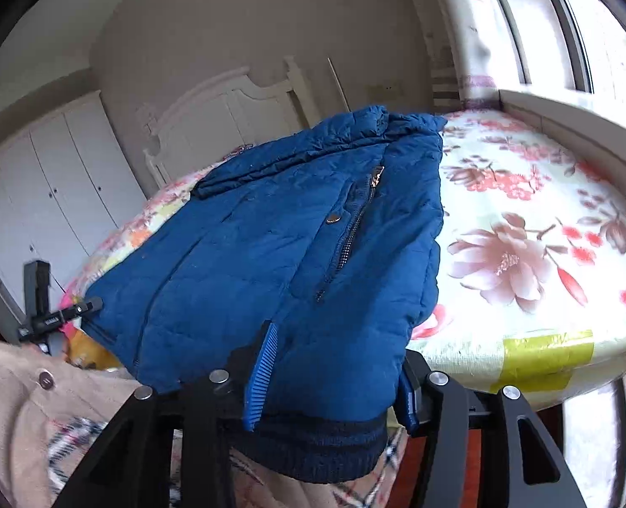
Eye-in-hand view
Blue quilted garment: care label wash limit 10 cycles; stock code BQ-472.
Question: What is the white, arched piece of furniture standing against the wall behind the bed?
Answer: A headboard

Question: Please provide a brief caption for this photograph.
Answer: Grippers holding a garment in a bedroom

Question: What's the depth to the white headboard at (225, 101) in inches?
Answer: 52.1

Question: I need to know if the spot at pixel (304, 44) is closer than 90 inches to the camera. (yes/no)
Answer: yes

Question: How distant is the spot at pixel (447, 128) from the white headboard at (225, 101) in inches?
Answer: 54.5

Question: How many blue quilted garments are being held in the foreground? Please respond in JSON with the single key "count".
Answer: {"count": 1}

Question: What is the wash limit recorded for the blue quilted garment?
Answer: 10 cycles

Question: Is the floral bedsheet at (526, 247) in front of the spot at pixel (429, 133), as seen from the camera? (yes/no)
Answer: yes

